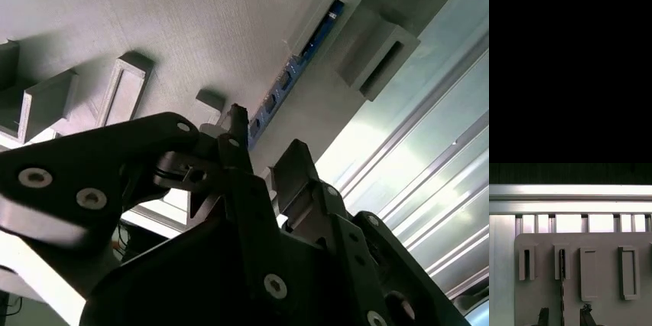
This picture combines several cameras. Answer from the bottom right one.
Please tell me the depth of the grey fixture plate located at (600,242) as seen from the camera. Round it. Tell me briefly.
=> I'd say 20 cm.
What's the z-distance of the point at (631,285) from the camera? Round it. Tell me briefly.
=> Its depth is about 20 cm.
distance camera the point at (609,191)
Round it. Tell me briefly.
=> About 21 cm.
